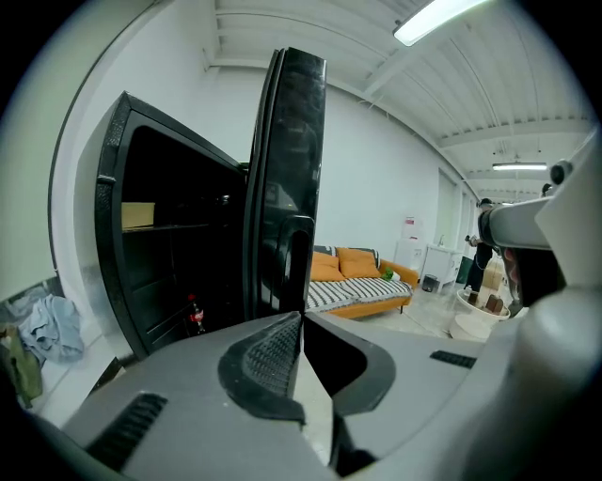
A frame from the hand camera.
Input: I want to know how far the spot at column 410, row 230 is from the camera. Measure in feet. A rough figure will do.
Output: 6
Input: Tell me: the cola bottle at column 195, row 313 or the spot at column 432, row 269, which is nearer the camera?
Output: cola bottle at column 195, row 313
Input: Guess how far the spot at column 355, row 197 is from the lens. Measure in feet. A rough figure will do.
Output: 5
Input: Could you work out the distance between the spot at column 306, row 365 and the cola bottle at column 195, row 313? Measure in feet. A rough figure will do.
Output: 3
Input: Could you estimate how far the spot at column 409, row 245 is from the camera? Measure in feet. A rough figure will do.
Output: 5
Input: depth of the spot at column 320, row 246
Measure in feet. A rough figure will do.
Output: 5
